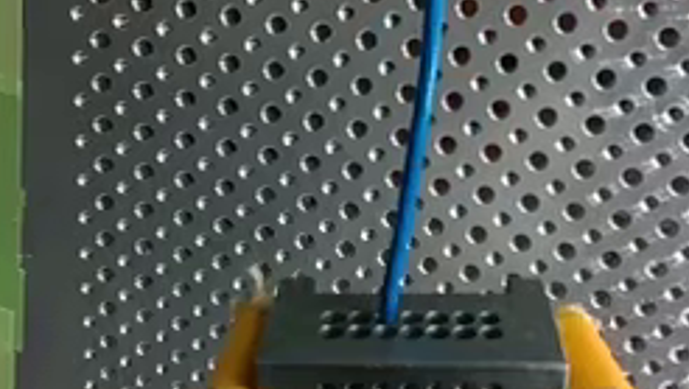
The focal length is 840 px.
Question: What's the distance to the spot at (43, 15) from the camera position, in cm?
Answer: around 38.9cm

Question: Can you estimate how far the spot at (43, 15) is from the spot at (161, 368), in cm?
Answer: around 18.7cm

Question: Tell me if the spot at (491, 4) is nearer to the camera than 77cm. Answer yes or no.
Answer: yes

